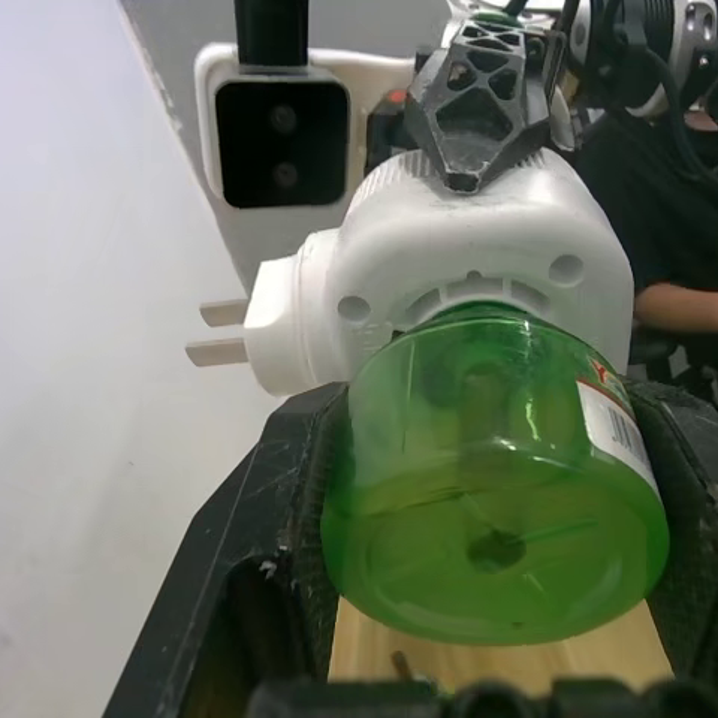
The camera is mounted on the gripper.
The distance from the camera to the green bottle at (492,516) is 0.07 meters.
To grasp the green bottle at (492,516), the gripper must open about 0.04 meters.
